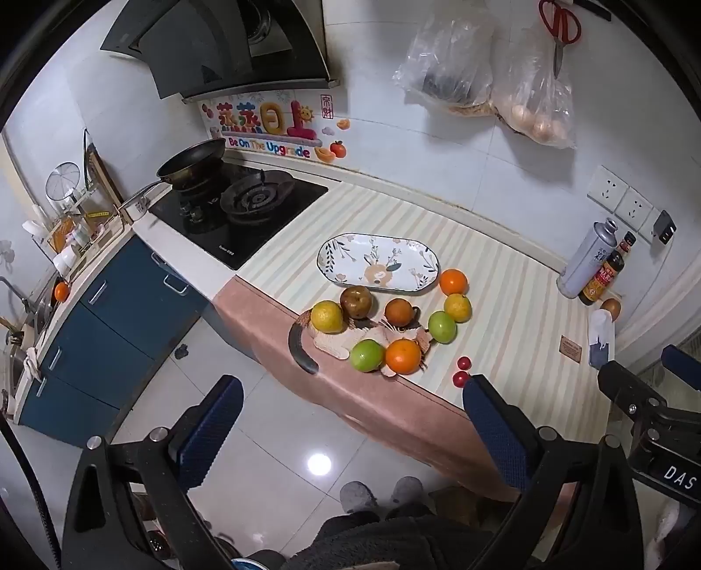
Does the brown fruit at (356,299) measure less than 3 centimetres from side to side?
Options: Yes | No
No
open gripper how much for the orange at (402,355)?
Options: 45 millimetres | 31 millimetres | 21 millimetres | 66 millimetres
66 millimetres
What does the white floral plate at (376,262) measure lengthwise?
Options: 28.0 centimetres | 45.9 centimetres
28.0 centimetres
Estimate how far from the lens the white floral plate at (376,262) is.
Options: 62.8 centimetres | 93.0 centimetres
62.8 centimetres
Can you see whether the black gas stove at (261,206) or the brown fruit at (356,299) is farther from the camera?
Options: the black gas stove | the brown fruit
the black gas stove
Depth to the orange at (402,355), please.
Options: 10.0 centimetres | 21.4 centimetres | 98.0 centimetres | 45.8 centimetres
45.8 centimetres
